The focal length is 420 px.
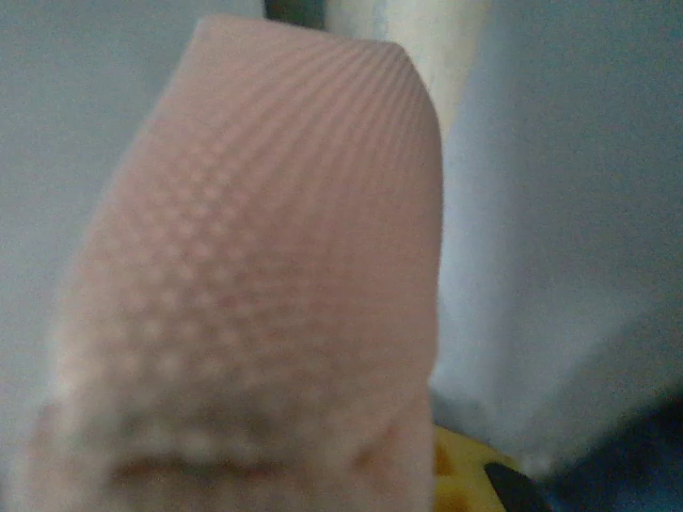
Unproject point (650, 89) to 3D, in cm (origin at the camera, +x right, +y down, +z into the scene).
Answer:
(9.9, -5.5, 13.3)

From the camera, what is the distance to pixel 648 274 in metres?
0.151

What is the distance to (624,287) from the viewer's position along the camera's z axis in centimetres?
16.0

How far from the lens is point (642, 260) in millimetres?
151

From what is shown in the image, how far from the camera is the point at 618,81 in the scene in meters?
0.141

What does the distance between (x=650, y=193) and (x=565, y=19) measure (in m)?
0.069

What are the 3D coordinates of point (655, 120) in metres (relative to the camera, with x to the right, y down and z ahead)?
(0.102, -0.046, 0.135)

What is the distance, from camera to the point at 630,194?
0.488 ft

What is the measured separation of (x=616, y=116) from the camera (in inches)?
5.71

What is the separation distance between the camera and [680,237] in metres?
0.138

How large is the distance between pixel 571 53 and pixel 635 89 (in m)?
0.027

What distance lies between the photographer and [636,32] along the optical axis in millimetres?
132

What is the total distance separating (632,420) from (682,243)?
8.2 cm
